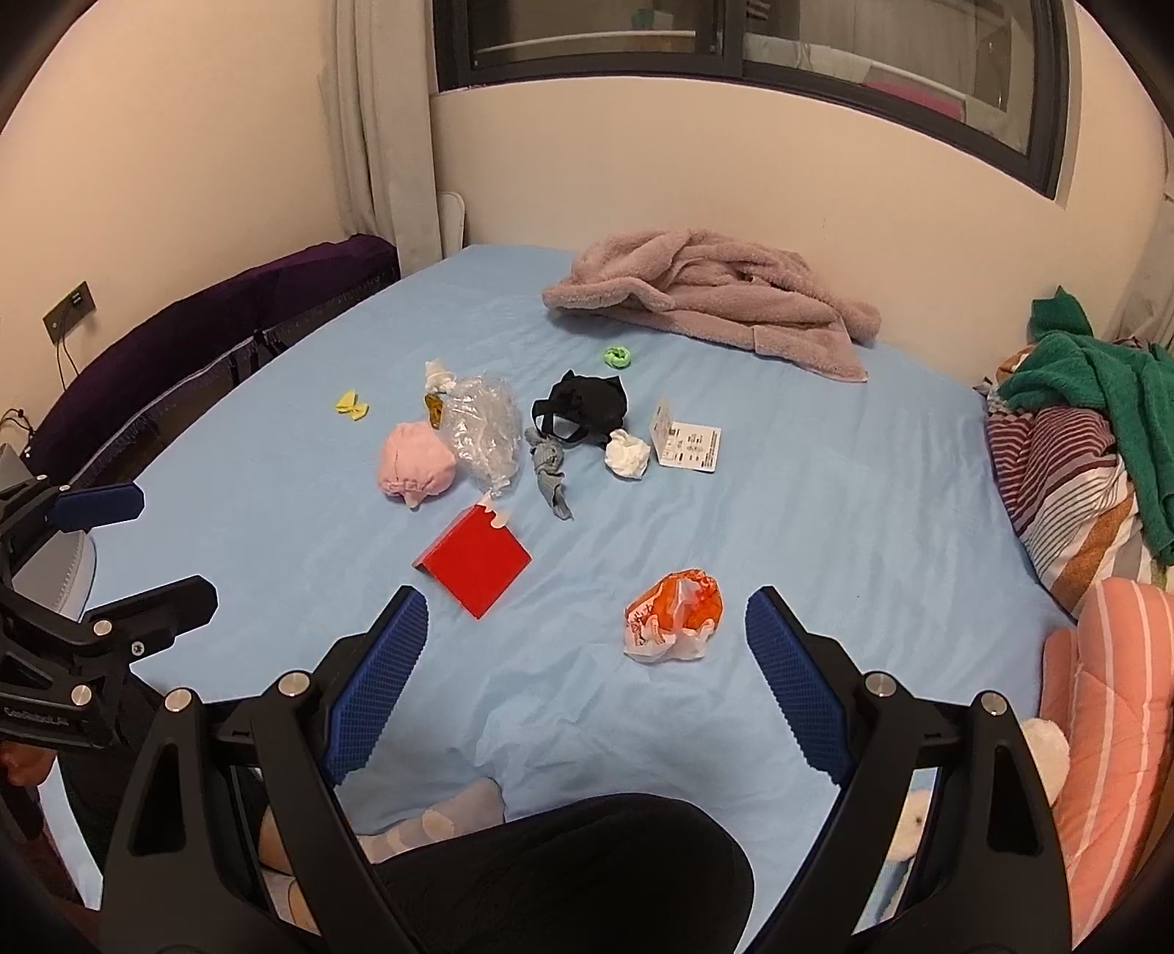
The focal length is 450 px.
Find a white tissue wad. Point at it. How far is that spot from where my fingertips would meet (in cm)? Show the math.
Where the fingertips would meet: pixel (590, 598), depth ≈ 12.9 cm
White tissue wad: pixel (628, 453), depth ≈ 53.6 cm
Forward = object depth − fingertip depth = 53.6 − 12.9 = 40.7 cm
Right of the fingertips ≈ 4.8 cm
Down from the fingertips ≈ -6.0 cm
Distance = √(forward² + right² + down²) = √(40.7² + 4.8² + (-6.0)²) = 41.4 cm
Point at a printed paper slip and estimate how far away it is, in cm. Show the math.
Position in the image: (685, 445)
Edges: (650, 432), (719, 445)
Size in pixels = √((719 − 650)² + (445 − 432)²) = 70 px
Real size ≈ 9.4 cm
Depth = focal length × real size / size in pixels = 450 × 9.4 / 70 = 60.4 cm
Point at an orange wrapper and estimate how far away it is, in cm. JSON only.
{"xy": [675, 612], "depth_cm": 37.7}
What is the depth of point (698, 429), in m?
0.60
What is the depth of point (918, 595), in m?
0.41
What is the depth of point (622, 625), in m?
0.41
